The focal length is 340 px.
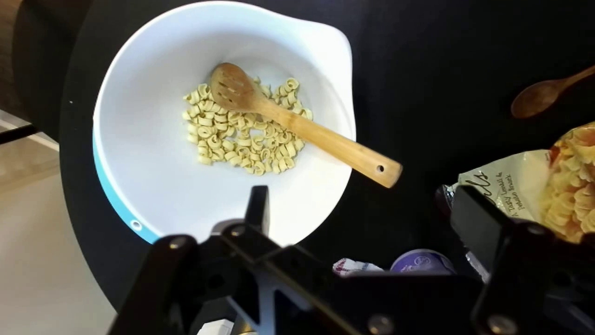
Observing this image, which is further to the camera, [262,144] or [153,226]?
[262,144]

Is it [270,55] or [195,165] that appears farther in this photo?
[195,165]

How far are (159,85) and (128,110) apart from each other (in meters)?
0.050

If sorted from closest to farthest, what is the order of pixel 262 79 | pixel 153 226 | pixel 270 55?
pixel 153 226 → pixel 270 55 → pixel 262 79

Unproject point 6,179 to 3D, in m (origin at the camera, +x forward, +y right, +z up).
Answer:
(1.127, -0.968, -0.038)

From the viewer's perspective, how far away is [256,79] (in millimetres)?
494

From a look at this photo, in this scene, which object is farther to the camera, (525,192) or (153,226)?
(525,192)

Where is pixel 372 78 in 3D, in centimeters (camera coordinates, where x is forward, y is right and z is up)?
(49.1, 10.4, 12.9)

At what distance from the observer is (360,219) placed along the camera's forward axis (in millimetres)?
561

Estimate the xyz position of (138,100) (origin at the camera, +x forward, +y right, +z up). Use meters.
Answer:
(0.413, -0.195, 0.082)

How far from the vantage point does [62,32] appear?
0.806 metres

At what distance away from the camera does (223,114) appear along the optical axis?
0.501 m

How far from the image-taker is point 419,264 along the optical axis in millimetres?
535

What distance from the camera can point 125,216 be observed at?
42.0cm

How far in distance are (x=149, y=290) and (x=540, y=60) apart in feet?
1.813

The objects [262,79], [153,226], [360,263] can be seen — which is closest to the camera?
[153,226]

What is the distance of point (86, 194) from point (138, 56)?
0.359 metres

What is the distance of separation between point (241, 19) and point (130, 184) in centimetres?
23.7

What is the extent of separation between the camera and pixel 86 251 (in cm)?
65.4

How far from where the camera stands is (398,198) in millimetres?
541

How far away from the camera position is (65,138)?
0.575 metres

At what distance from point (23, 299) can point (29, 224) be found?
269 mm

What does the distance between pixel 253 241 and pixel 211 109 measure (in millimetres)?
411
